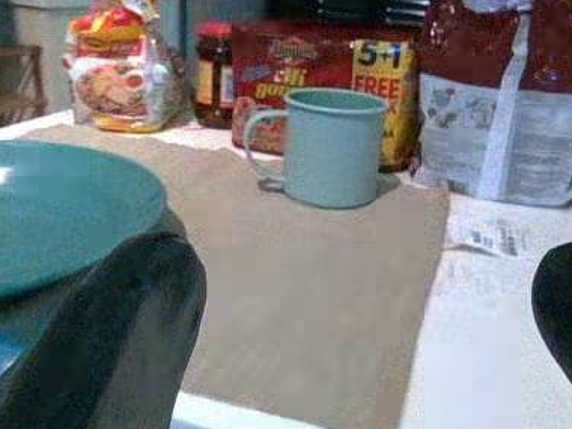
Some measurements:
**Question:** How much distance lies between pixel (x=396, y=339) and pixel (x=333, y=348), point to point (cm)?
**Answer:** Roughly 3.6 centimeters.

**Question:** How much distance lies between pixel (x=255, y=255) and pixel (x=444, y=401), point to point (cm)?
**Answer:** Roughly 16.6 centimeters.

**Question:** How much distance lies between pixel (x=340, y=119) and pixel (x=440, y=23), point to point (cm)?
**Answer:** Roughly 14.3 centimeters.

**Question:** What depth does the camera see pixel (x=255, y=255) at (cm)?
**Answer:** It's roughly 40.1 centimeters from the lens.

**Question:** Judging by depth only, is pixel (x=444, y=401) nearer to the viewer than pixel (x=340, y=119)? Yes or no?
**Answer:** yes

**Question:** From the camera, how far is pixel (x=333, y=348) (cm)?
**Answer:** I'd say 31.0 centimeters.

